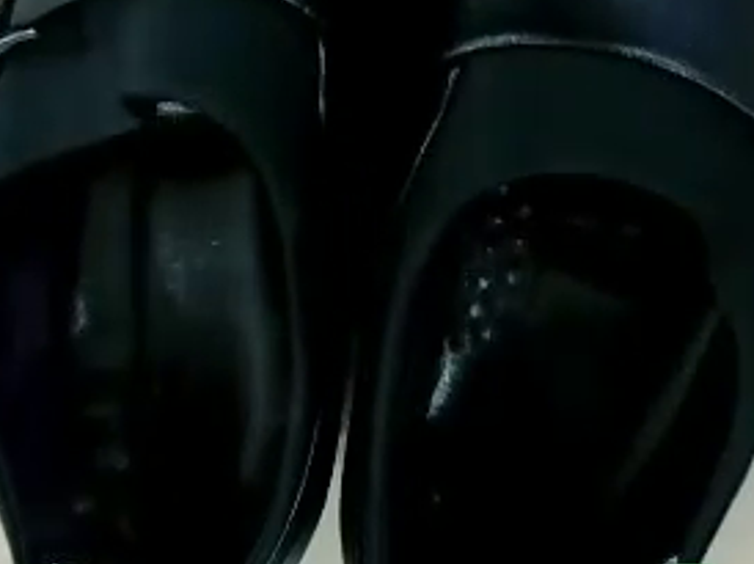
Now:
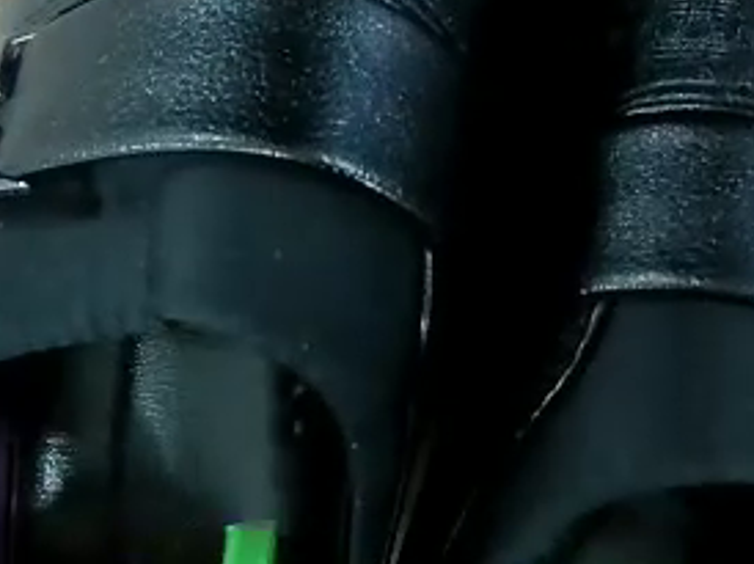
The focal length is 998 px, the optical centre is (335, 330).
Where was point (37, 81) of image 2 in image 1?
out of view
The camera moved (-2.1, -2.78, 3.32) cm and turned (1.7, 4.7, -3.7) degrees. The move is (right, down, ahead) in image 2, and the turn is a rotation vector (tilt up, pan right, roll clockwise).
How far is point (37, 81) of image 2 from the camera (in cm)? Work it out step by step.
Same point in image 1: out of view, so can't triangulate
Depth by eye ≈ 11.0 cm
